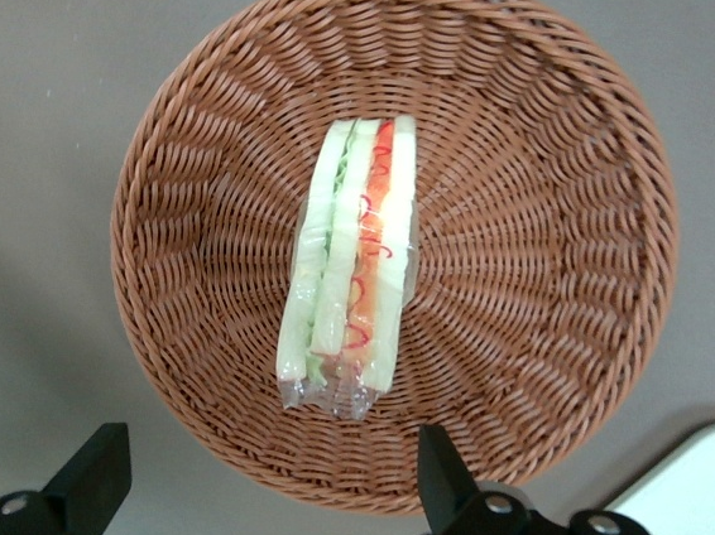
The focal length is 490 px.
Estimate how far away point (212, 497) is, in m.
0.362
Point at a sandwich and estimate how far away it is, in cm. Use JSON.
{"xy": [349, 269], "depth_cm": 20.8}
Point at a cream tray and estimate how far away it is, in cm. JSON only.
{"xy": [680, 495], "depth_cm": 32.2}
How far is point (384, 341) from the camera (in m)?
0.196
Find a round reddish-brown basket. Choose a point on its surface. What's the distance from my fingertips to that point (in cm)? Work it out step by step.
Where the fingertips would meet: at (277, 432), depth ≈ 16.3 cm
Round reddish-brown basket: at (512, 282), depth ≈ 28.8 cm
Ahead = object depth − fingertip depth = 28.8 − 16.3 = 12.5 cm
Right of the fingertips ≈ 12.9 cm
Down from the fingertips ≈ -4.8 cm
Straight-line distance = √(ahead² + right² + down²) = √(12.5² + 12.9² + (-4.8)²) = 18.6 cm
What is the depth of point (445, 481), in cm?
11.5
